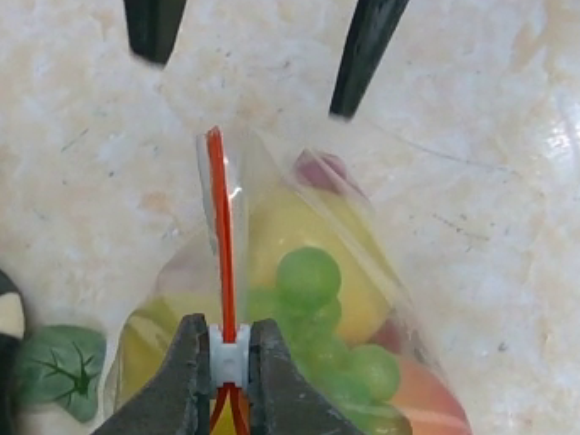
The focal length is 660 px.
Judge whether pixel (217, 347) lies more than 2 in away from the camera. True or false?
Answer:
True.
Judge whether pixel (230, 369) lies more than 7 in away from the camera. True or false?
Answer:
False.
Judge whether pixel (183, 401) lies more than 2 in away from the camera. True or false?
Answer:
True.
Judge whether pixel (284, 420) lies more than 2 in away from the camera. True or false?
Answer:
True.
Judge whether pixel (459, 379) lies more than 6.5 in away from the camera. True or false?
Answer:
True.
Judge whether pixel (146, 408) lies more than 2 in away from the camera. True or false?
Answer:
True.
